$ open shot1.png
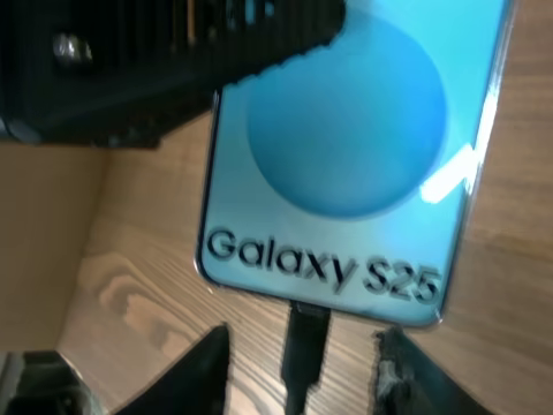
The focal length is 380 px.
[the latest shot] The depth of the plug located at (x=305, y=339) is 11 centimetres.
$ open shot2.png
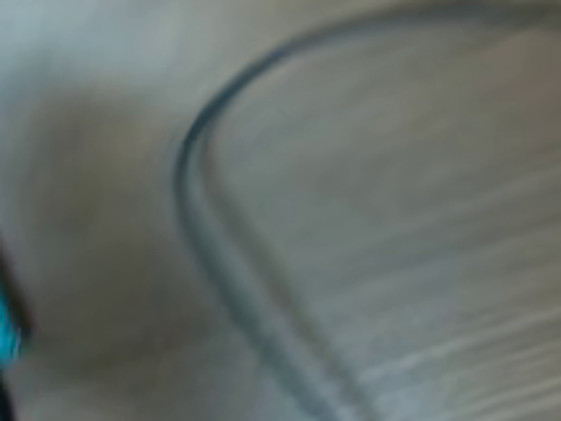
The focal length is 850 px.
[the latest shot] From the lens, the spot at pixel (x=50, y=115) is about 35 centimetres away.
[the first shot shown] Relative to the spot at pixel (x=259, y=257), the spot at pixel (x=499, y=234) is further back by 20 centimetres.
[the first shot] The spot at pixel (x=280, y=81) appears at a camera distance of 10 centimetres.
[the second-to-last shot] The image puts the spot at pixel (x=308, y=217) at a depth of 10 centimetres.
